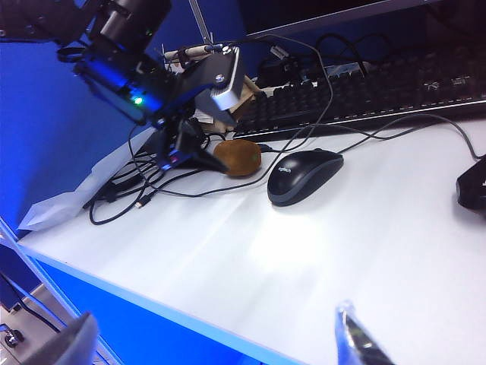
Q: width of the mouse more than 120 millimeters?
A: no
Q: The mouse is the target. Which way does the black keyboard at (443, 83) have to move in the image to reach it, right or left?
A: left
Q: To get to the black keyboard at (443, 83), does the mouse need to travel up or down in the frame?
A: up
